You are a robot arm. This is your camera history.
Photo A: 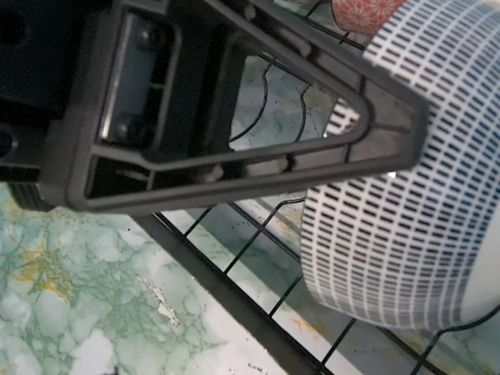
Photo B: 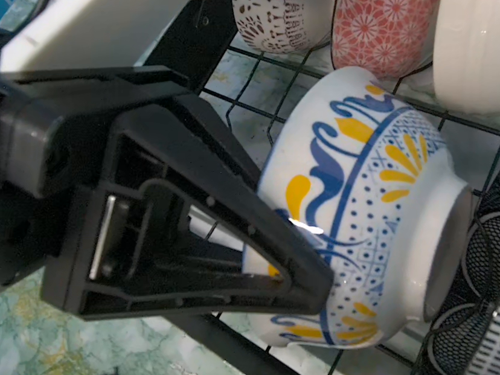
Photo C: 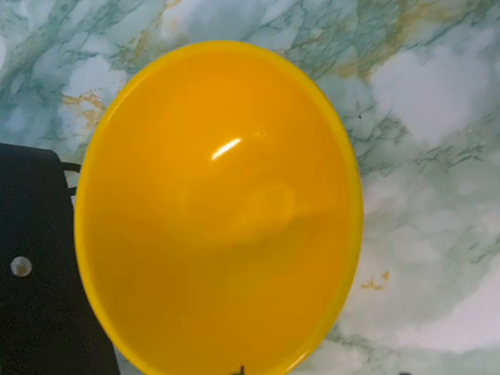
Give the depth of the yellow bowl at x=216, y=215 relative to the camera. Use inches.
7.3
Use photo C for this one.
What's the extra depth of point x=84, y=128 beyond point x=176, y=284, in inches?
3.1
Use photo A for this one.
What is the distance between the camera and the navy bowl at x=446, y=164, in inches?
3.7
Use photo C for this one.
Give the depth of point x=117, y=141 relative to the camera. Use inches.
6.7
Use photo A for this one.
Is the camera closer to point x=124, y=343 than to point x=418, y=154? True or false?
False
